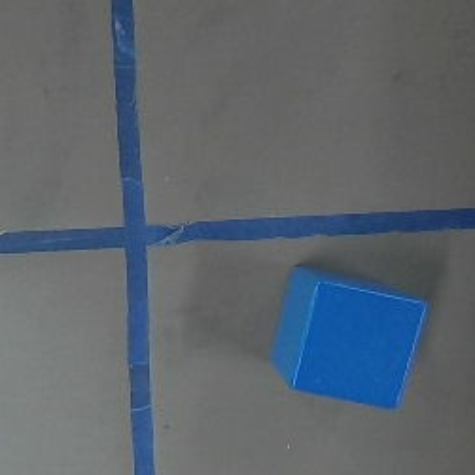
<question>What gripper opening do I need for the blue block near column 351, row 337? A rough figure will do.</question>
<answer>6 cm</answer>
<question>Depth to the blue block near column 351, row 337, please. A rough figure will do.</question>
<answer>37 cm</answer>
